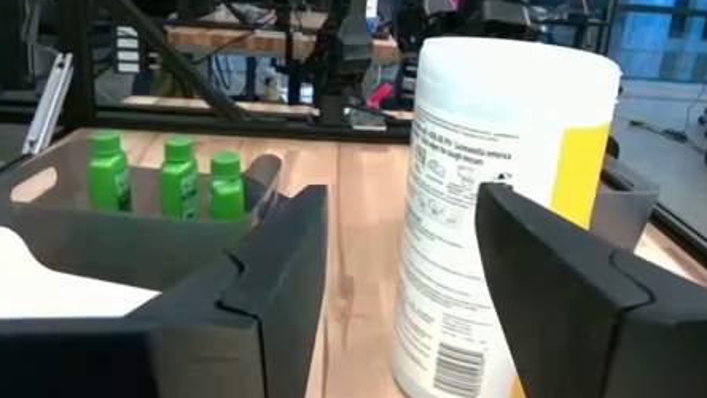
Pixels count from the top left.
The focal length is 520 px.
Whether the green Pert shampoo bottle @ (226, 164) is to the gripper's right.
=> no
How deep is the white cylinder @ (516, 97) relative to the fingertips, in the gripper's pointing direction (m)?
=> about 0.134 meters
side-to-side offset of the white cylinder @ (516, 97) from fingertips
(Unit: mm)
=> 60 millimeters right
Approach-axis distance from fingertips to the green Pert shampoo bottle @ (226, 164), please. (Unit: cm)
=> about 26.5 centimeters
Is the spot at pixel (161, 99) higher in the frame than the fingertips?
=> yes
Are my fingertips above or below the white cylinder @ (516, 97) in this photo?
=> below
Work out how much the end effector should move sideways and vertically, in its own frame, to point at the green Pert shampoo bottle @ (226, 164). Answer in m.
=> 0.116 meters left, 0.112 meters down
